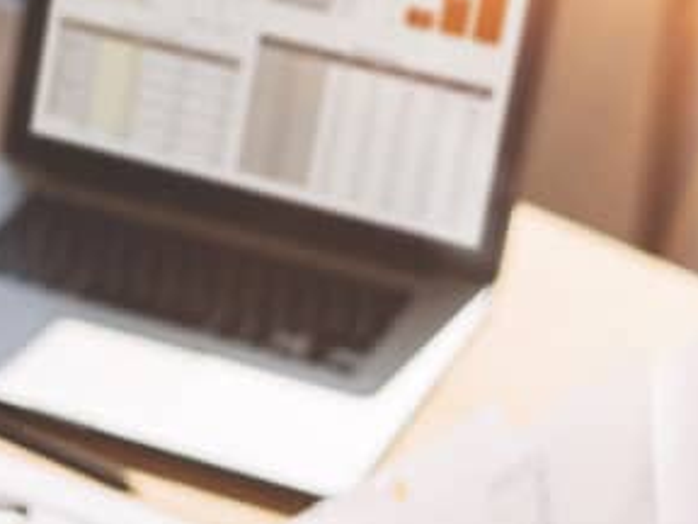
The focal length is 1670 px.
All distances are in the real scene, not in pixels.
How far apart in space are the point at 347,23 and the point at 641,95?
0.95m

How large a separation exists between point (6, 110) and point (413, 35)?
0.38m

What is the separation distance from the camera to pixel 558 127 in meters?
2.31

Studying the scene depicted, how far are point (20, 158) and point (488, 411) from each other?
20.8 inches

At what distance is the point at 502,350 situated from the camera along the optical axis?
1.38 meters

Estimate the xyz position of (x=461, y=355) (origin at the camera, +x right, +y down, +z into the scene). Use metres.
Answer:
(0.09, 0.08, 1.37)

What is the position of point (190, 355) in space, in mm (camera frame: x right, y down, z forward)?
(-126, 74, 1323)

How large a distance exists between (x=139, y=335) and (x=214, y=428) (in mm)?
126

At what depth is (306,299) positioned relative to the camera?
138 cm

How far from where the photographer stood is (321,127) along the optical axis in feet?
4.61

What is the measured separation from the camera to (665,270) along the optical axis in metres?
1.47

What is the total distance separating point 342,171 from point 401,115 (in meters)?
0.07

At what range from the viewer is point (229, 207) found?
144 cm

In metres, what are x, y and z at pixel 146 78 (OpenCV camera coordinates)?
(-0.17, -0.16, 1.43)

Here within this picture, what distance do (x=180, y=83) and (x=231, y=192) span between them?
0.10m

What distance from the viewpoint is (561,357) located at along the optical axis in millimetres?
1372

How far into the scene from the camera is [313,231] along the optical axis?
4.68ft

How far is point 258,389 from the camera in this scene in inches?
51.0
